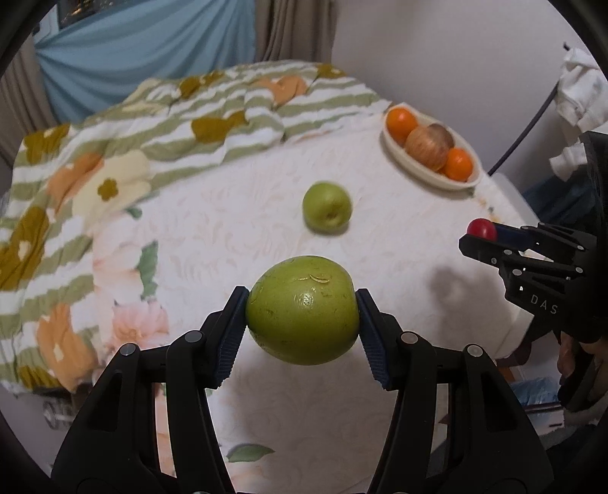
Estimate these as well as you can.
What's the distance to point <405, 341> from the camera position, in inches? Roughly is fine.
~3 inches
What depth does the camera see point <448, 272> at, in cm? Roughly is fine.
~24 centimetres
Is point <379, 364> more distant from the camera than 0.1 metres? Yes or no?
No
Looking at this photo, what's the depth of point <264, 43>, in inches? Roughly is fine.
~41 inches
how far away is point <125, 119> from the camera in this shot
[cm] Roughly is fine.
~57 centimetres
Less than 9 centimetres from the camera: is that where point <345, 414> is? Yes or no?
No
